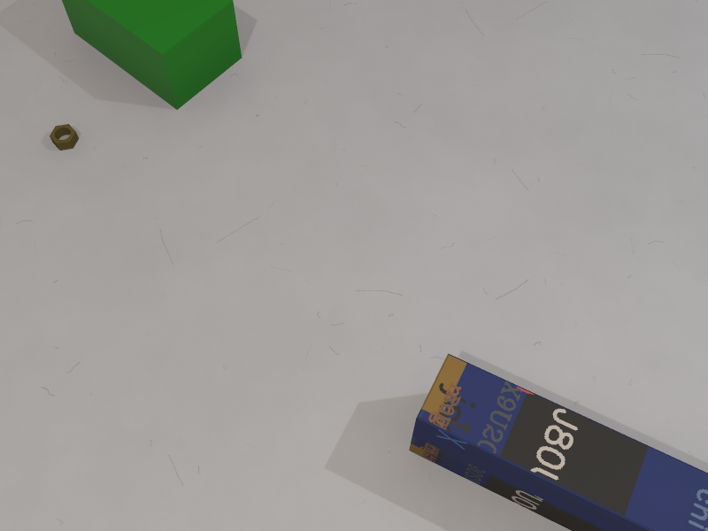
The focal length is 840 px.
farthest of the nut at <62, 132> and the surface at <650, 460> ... the nut at <62, 132>
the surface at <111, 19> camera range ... 47.0 cm
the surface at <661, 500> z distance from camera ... 34.0 cm
